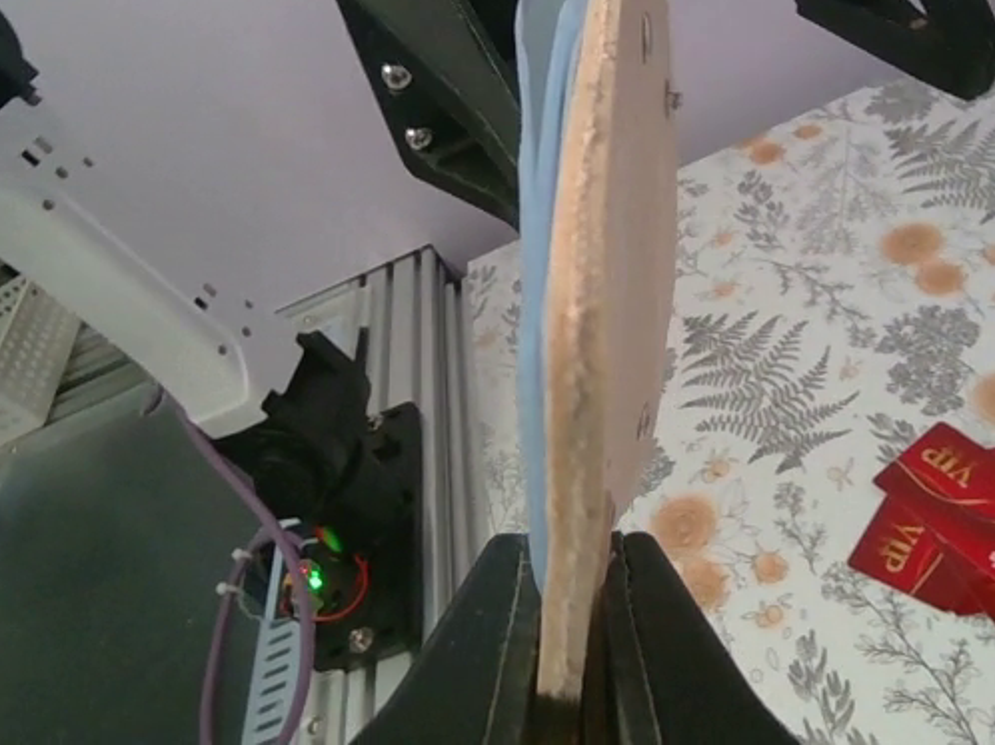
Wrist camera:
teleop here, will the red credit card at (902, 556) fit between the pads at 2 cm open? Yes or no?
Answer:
No.
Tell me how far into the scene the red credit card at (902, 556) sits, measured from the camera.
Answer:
About 42.7 cm.
